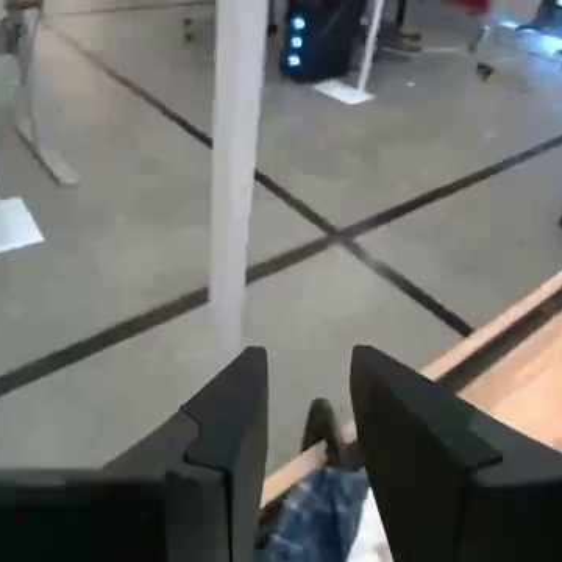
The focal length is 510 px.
Vertical offset of the cloth at pixel [313, 537] w.r.t. gripper axis, end-effector frame.
(A) down: 27.7 cm (B) up: 27.7 cm
Answer: A
Is the cloth at pixel [313, 537] beyond where the jaws end up after a 9 cm advance along their pointing direction?
(A) No (B) Yes
Answer: B
